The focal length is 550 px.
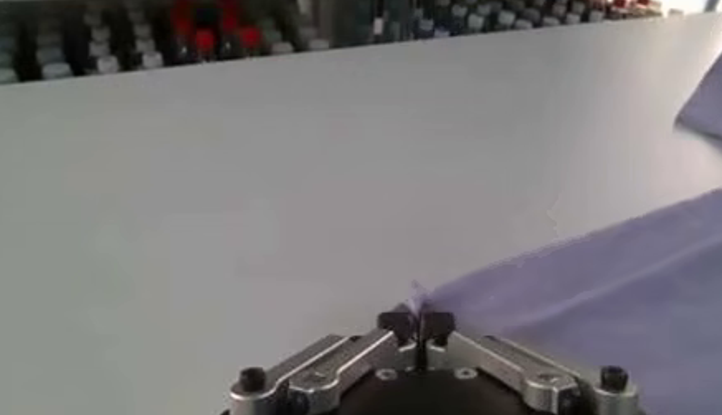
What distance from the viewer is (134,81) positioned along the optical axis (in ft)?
1.216

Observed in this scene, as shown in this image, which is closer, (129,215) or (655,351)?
(655,351)

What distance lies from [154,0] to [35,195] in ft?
2.691

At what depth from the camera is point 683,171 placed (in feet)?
1.126

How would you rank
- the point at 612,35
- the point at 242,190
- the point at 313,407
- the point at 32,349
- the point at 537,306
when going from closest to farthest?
the point at 313,407 → the point at 32,349 → the point at 537,306 → the point at 242,190 → the point at 612,35

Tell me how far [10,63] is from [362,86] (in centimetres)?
72.1

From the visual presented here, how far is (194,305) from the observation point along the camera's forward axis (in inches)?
8.99

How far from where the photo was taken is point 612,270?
261mm

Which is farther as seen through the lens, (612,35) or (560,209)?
(612,35)

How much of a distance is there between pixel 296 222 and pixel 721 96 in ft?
1.248

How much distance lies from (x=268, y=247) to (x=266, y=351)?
0.191ft

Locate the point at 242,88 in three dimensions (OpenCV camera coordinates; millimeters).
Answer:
(-82, -82, 376)

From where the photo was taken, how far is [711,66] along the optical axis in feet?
1.564

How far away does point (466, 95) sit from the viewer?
399 mm

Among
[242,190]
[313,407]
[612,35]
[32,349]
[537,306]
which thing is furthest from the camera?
[612,35]

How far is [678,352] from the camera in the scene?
224 mm

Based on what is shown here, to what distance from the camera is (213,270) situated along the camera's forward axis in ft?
0.802

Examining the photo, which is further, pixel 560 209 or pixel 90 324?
pixel 560 209

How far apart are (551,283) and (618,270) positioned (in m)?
0.039

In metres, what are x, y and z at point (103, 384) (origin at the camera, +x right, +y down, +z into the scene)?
(-0.091, 0.062, 0.198)

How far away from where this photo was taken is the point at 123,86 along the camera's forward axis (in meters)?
0.364

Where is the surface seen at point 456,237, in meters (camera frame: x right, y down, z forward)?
(0.049, 0.015, 0.275)

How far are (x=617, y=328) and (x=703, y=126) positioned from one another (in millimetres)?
244
